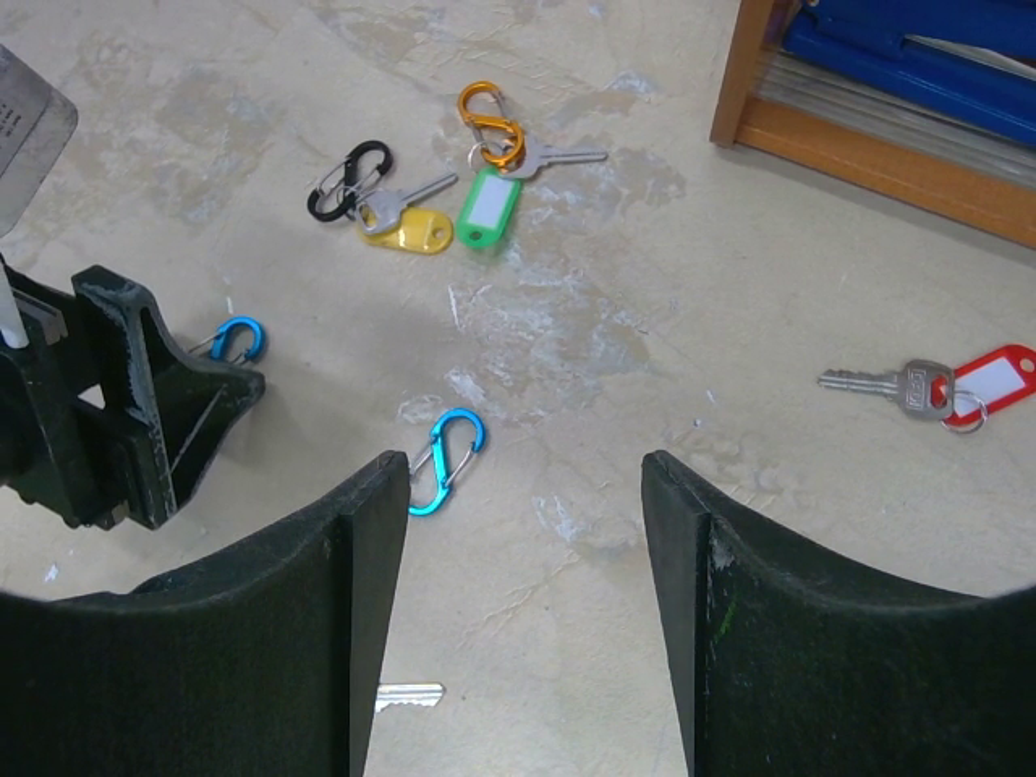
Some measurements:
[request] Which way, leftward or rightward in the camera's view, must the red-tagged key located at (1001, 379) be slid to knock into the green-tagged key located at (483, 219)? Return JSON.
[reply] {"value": "leftward"}
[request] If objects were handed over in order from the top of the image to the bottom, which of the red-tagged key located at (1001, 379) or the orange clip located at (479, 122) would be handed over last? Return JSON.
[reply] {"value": "the red-tagged key"}
